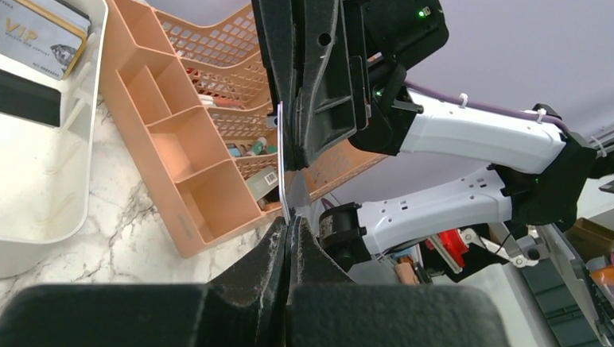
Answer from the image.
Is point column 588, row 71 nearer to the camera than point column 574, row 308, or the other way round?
Point column 588, row 71
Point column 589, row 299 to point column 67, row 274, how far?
Approximately 787 mm
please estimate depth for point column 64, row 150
Approximately 340 mm
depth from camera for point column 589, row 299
Approximately 598 mm
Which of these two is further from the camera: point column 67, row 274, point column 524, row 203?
Point column 524, row 203
